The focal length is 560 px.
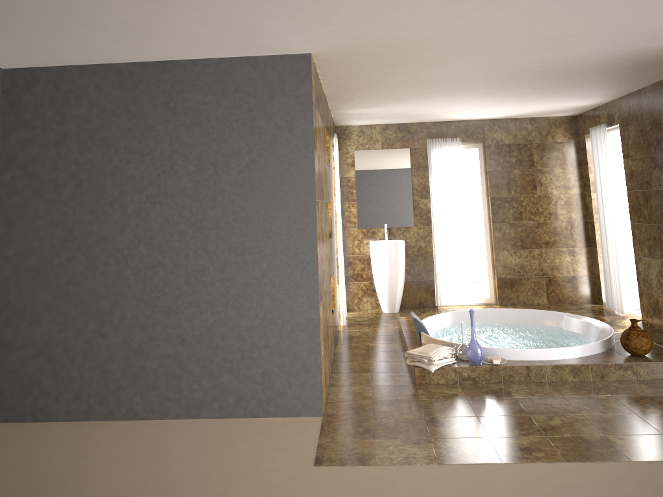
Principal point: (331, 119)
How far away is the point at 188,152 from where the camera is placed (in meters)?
4.05

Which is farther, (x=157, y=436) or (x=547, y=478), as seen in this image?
(x=157, y=436)

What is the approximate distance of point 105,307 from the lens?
3.91 metres

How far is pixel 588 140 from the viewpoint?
7.47 m

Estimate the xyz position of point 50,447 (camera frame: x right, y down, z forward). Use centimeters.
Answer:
(-171, 199, 340)

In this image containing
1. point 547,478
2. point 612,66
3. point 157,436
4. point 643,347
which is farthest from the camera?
point 612,66

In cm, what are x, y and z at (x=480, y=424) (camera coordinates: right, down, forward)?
(93, 190, 349)

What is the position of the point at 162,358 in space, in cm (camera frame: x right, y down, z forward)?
(-116, 164, 384)

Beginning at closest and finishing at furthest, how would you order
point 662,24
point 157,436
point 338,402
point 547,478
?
point 547,478 → point 157,436 → point 662,24 → point 338,402

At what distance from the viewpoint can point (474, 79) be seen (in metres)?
5.20

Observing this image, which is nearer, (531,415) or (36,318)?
(531,415)

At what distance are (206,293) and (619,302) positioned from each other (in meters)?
5.06

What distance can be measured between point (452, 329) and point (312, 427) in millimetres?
2599

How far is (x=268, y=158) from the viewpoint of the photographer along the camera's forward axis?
13.1 feet

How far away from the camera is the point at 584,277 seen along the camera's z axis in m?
7.40

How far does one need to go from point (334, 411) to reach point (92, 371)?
1.69 m

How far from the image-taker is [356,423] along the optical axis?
3585mm

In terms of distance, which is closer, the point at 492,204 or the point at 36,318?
the point at 36,318

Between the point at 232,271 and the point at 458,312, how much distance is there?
10.3 ft

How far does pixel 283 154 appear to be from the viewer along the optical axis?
400 centimetres

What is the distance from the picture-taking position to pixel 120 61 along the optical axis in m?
4.13

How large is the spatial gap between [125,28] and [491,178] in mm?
5637

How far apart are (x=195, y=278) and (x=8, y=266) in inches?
53.7
